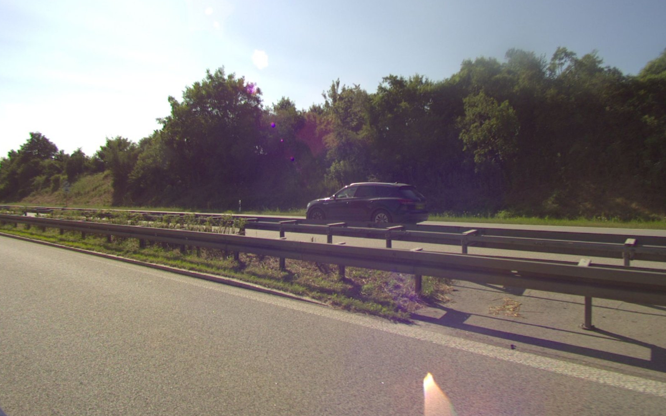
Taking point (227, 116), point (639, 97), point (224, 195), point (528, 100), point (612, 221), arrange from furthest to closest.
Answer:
point (227, 116)
point (224, 195)
point (528, 100)
point (639, 97)
point (612, 221)

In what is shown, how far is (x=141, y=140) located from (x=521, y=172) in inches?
1956

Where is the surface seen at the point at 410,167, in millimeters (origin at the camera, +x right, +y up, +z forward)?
(5195, 2690, 28622)

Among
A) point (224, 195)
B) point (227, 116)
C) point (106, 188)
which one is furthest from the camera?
point (106, 188)

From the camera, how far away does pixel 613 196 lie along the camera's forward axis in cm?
2079

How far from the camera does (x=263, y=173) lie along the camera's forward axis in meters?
39.1

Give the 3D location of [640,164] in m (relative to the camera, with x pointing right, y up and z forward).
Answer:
(15.34, 2.14, 21.72)

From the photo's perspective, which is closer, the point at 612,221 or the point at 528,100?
the point at 612,221

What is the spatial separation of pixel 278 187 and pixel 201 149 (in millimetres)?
15170

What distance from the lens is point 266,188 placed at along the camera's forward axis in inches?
1456

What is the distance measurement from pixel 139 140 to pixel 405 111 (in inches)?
1705

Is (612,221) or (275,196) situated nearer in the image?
(612,221)

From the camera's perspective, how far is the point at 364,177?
31.2 m

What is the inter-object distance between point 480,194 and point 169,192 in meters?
39.4

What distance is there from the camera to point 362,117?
1242 inches

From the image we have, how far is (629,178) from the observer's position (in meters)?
21.4

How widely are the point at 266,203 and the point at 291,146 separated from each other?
6.86 metres

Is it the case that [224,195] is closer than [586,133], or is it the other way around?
[586,133]

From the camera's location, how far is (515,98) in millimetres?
24773

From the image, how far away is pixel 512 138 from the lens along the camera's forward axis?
23.9 metres

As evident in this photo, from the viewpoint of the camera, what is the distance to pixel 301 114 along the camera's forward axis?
42310 millimetres

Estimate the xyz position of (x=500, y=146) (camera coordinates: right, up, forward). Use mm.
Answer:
(9480, 3425, 24204)

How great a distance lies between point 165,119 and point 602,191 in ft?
126
